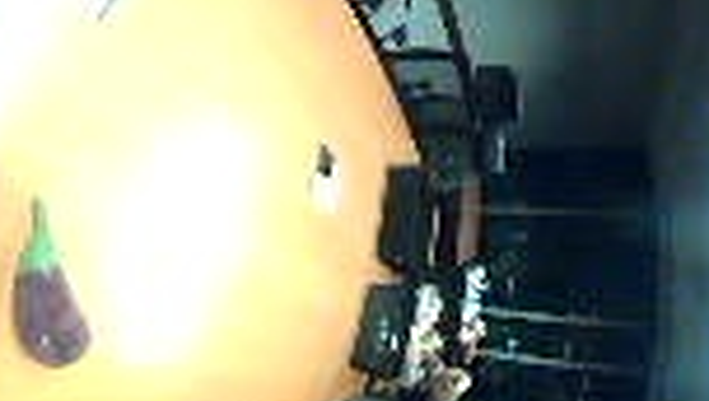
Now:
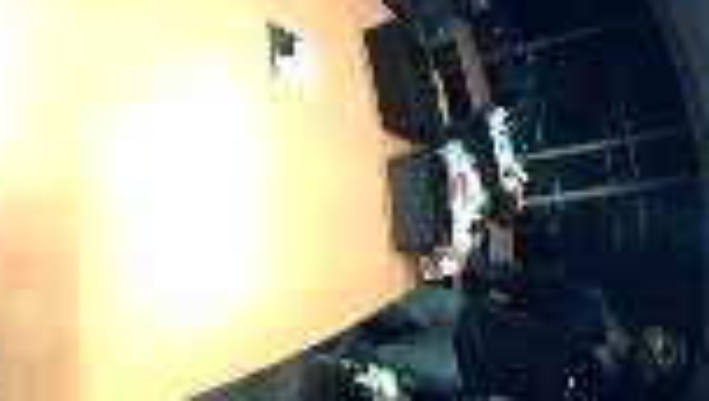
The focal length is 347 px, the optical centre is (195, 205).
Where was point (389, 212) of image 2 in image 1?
[355, 331]
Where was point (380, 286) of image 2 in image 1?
[325, 393]
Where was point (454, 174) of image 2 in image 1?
[422, 313]
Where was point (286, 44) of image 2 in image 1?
[326, 162]
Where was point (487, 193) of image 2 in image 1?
[445, 337]
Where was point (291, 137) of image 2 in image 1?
[302, 246]
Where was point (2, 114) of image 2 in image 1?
[98, 159]
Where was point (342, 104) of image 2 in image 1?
[349, 226]
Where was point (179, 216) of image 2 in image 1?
[199, 289]
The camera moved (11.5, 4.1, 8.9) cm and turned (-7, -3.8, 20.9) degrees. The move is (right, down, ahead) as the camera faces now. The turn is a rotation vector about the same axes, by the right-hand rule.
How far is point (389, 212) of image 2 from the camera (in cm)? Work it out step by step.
In image 1: (355, 331)
Lens distortion: too large to triangulate
Depth ~ 104.8 cm
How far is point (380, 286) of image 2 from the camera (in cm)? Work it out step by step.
In image 1: (325, 393)
Lens distortion: too large to triangulate
Depth ~ 95.9 cm
